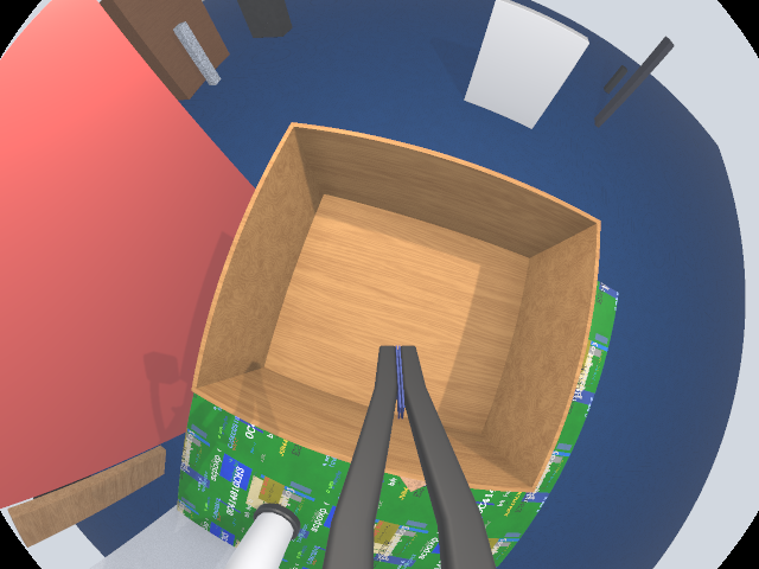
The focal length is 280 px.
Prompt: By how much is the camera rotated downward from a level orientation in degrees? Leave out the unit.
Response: 81

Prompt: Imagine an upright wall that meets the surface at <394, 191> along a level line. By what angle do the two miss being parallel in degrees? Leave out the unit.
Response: 0

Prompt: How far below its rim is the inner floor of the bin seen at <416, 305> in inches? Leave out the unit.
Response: 7.0

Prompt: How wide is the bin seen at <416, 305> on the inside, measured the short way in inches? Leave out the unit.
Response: 11.8

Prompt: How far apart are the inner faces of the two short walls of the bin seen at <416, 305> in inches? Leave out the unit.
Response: 14.3

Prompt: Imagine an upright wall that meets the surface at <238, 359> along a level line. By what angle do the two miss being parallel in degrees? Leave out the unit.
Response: 0

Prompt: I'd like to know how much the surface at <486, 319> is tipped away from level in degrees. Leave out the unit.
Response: 0

